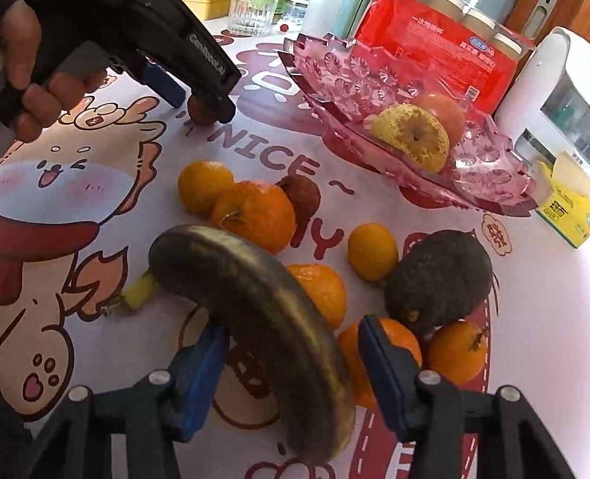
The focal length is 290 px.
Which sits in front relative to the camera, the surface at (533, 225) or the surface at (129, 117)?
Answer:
surface at (129, 117)
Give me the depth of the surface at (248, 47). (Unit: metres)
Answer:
0.363
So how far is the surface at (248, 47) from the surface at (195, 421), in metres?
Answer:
0.453
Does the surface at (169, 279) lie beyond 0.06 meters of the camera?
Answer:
yes
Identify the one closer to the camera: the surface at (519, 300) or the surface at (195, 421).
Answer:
surface at (195, 421)
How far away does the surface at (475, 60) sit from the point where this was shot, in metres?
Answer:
0.340
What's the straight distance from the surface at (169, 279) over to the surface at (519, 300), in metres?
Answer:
0.293
